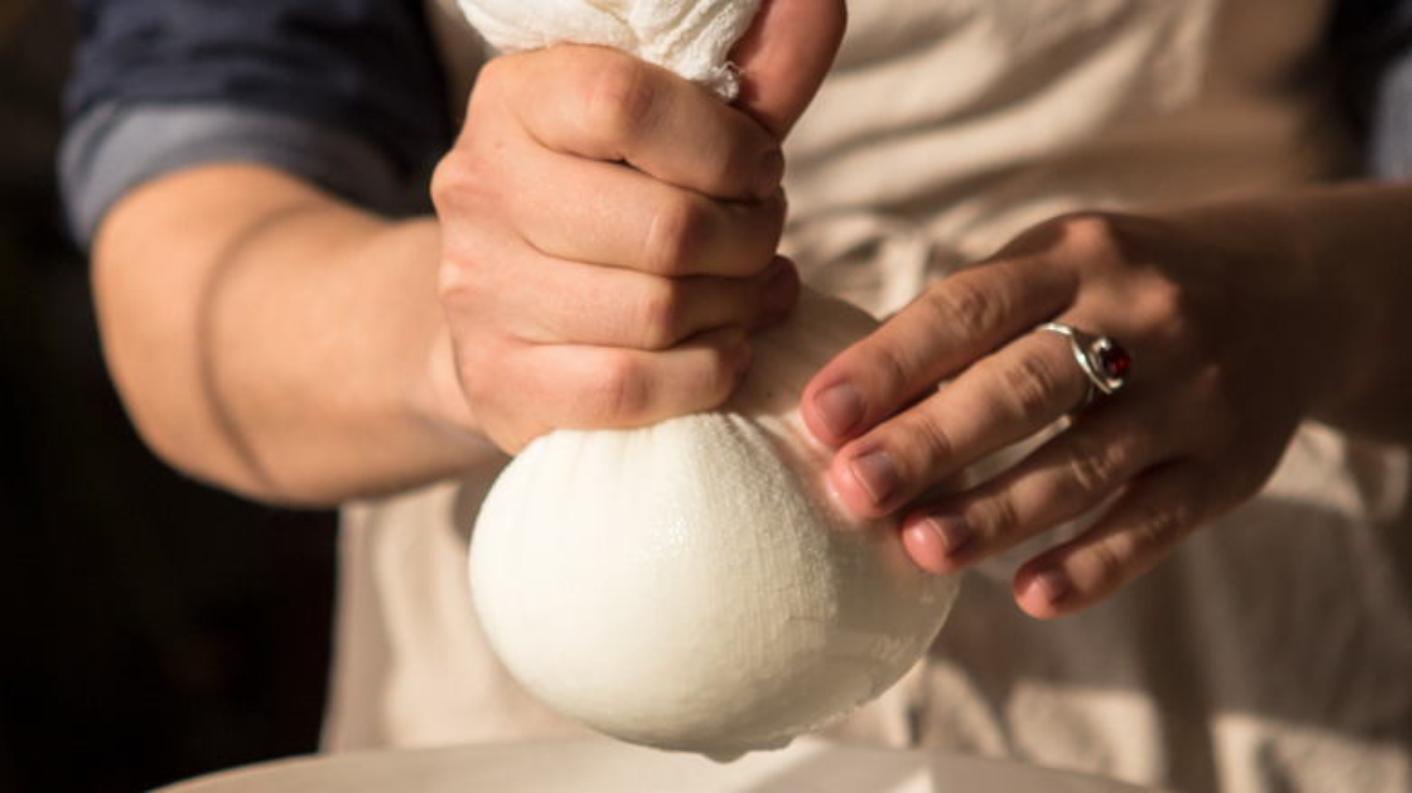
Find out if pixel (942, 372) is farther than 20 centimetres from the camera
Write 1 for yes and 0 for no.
1
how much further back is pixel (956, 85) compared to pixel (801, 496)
19.5 centimetres.
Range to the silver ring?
45.0 centimetres.
